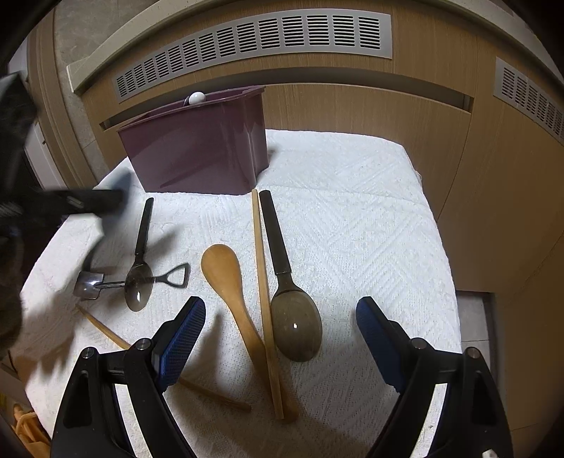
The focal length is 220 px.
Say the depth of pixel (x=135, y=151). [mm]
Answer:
212 millimetres
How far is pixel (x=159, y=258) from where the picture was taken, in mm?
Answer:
179 millimetres
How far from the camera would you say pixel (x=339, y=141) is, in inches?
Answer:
11.8 inches
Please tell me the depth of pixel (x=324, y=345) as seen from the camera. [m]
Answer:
0.119 metres
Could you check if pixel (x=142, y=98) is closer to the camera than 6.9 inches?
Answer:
no
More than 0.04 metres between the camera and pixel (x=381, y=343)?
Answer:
yes
